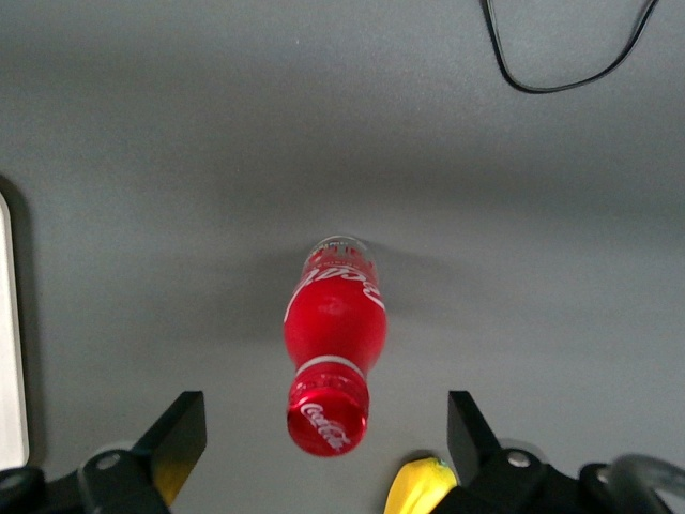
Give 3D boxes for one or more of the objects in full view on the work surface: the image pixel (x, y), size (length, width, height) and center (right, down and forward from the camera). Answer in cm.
- red coca-cola bottle: [335, 324]; [4.2, 4.0, 18.1]; [-0.2, 2.1, 21.8] cm

